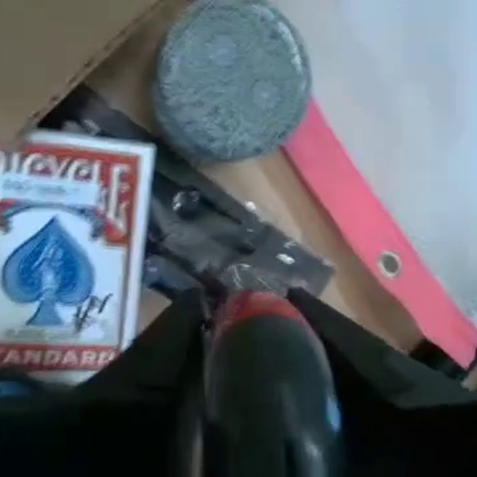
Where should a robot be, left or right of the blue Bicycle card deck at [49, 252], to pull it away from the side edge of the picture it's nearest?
right
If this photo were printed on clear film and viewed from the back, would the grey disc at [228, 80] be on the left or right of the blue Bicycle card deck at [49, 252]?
left
